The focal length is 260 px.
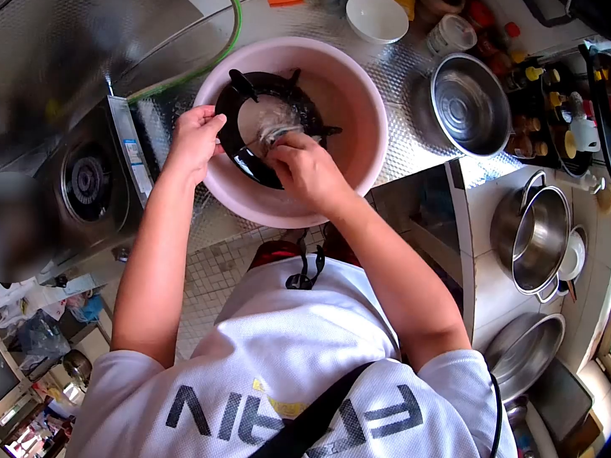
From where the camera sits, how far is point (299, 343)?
9.92 inches

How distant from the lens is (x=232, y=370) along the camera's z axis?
20.0 centimetres

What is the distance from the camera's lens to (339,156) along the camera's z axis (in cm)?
51.1

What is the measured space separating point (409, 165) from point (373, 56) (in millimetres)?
250

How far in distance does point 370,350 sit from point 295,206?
0.273 m

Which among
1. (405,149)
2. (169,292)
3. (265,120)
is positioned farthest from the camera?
(405,149)

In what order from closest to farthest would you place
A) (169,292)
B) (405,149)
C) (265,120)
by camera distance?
1. (169,292)
2. (265,120)
3. (405,149)

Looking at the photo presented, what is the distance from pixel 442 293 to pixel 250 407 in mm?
261

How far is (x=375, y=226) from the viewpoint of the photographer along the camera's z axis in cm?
32.7

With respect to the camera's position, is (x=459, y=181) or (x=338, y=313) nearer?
(x=338, y=313)

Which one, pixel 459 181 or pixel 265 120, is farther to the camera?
pixel 459 181

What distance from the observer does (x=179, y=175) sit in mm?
286

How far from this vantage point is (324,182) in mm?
329

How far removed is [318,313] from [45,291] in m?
1.261

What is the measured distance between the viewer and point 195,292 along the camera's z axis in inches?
57.43

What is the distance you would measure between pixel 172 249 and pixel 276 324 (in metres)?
0.160

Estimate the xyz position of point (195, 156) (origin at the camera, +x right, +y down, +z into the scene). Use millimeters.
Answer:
(-135, -91, 291)

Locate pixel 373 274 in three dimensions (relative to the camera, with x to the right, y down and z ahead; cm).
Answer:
(9.2, 5.9, 33.7)

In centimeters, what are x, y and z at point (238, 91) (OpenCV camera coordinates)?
(-10.2, -22.6, 37.2)

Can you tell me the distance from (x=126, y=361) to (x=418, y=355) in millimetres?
357

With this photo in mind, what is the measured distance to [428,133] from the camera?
49.8 cm

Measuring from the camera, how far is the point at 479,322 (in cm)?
61.6

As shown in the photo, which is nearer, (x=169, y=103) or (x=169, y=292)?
(x=169, y=292)
